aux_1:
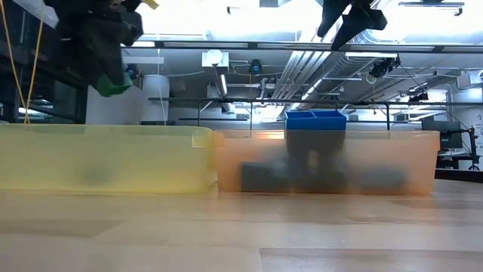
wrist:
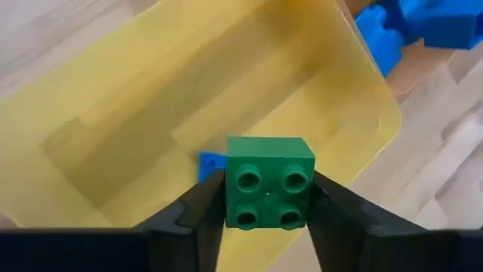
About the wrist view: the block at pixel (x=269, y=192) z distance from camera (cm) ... 9.1
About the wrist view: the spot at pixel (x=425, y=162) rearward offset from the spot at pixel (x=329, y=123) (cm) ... 4.1
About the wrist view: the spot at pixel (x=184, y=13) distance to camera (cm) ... 21.9
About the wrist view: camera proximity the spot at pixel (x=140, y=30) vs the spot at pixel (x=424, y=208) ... spot at pixel (x=140, y=30)
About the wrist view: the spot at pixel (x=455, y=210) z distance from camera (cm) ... 32.1
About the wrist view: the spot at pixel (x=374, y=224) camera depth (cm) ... 6.0
